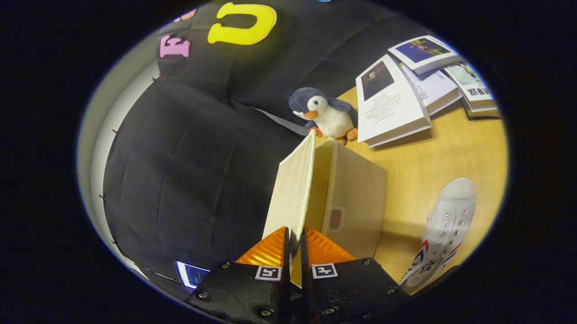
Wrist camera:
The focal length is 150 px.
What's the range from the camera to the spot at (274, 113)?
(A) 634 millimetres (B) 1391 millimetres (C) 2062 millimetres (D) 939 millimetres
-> D
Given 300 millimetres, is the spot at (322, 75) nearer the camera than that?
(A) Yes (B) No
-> B
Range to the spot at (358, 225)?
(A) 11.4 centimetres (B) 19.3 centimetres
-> B
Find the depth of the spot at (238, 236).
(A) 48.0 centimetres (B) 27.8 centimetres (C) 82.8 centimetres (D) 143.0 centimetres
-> C
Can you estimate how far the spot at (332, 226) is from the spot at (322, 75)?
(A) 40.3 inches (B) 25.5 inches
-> B
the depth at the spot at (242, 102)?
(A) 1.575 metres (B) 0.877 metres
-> B
